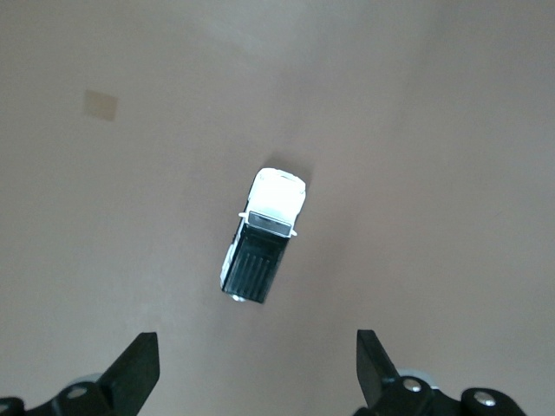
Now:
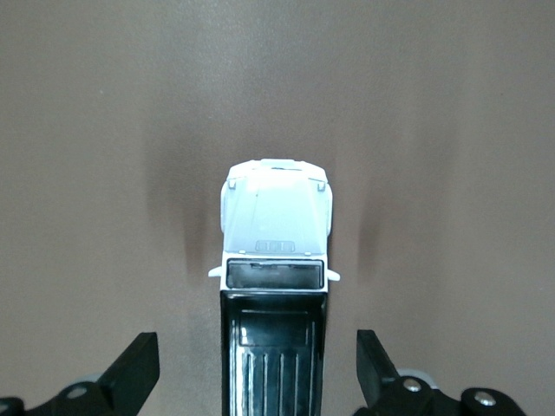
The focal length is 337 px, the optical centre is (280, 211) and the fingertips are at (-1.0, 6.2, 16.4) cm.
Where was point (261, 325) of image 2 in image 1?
[257, 242]
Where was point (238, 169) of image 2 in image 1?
[265, 170]
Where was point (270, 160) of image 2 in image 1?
[282, 171]
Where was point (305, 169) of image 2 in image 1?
[297, 181]
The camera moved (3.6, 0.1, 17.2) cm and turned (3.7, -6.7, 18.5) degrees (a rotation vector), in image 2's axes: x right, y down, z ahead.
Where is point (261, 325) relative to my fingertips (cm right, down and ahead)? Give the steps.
Match in image 1: (257, 242)
Lens distortion: small
Without the rotation = (257, 242) rotated by (-3.7, 6.7, -18.5) degrees = (310, 263)
Parallax in y = 263 - 325 = -62 px
Pixels from centre = 263 - 211 = 52 px
Depth = (focal length · move down - pixels from centre · move ahead) / parallax = (337 · 0.1 - 52 · 17.2) / (-62) = (33.7 - 894.4) / (-62) = -860.7 / (-62) = 13.9 cm
Right of the camera = (x - centre x) · depth / focal length = (261 - 280) · 13.9 / 337 = -0.8 cm
Down from the camera = (y - centre y) · depth / focal length = (325 - 211) · 13.9 / 337 = 4.7 cm
From the fingertips = (right, down, depth) - fingertips = (-0.8, 4.7, 13.9) - (-1.0, 6.2, 16.4) = (0.2, -1.5, -2.5) cm
Between the fingers? maybe
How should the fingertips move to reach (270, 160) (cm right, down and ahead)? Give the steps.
Match in image 1: (282, 171)
Lens distortion: small
Without the rotation = (282, 171) rotated by (-3.7, 6.7, -18.5) degrees = (311, 188)
Parallax in x = 311 - 270 = 41 px
Pixels from centre = 311 - 280 = 31 px
Depth = (focal length · move right - pixels from centre · move ahead) / parallax = (337 · 3.6 - 31 · 17.2) / 41 = (1213.2 - 533.2) / 41 = 680 / 41 = 16.6 cm
Right of the camera = (x - centre x) · depth / focal length = (270 - 280) · 16.6 / 337 = -0.5 cm
Down from the camera = (y - centre y) · depth / focal length = (160 - 211) · 16.6 / 337 = -2.5 cm
From the fingertips = (right, down, depth) - fingertips = (-0.5, -2.5, 16.6) - (-1.0, 6.2, 16.4) = (0.5, -8.7, 0.2) cm
Between the fingers? no
